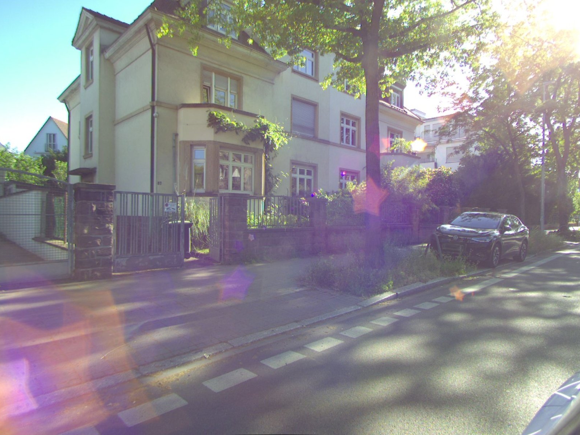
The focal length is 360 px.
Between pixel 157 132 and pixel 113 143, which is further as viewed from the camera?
pixel 113 143

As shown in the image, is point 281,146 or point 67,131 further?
point 67,131

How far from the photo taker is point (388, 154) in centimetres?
2328

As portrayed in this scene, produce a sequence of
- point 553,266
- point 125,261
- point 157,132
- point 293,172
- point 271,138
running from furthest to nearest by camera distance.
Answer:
1. point 293,172
2. point 271,138
3. point 157,132
4. point 553,266
5. point 125,261

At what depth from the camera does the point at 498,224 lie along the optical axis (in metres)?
11.4

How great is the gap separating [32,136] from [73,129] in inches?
1575

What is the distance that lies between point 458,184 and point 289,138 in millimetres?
12550

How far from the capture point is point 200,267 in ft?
27.6

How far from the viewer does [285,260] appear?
9986mm

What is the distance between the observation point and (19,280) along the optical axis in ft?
20.3

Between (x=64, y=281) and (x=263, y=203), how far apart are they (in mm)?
9449

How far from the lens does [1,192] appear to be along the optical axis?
1741 centimetres

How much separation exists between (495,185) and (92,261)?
2700 cm

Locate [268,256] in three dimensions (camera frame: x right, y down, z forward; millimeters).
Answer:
(-602, 1040, 9937)

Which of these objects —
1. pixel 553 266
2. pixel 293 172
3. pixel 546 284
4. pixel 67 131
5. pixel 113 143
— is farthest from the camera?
pixel 67 131

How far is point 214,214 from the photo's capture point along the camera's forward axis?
9.91 m

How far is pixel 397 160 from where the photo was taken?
23282mm

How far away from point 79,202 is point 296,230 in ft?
19.6

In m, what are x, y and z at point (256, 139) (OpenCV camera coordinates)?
(-1.39, -3.08, 14.59)

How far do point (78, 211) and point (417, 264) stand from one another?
742cm

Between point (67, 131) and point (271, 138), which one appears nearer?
point (271, 138)

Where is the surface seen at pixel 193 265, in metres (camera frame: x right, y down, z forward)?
(-2.41, 1.14, 8.91)

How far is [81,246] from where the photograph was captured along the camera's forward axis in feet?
22.1
